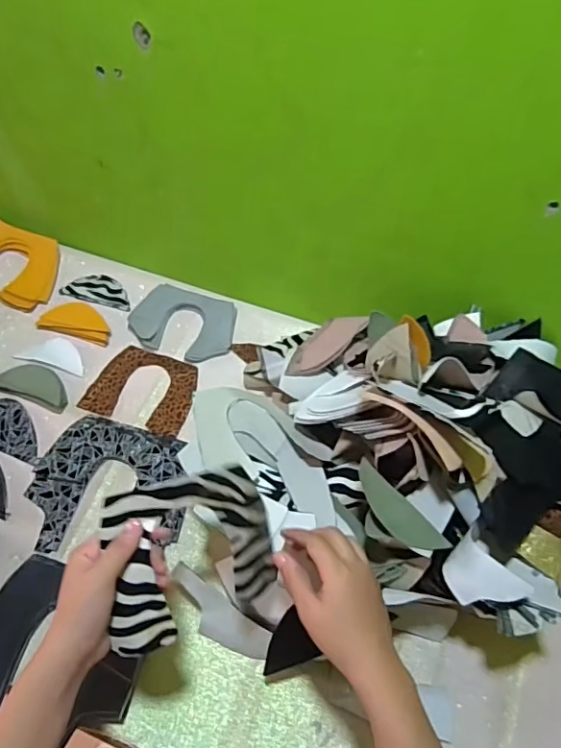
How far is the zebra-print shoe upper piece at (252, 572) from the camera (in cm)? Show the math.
Opposite edges: (109, 639), (290, 603)
True size ≈ 15.4 cm
Size in the image = √((290 − 109)² + (639 − 603)²) = 185 px
Focal length ≈ 540 px
Depth = focal length × true size / size in the image = 540 × 15.4 / 185 = 45.0 cm
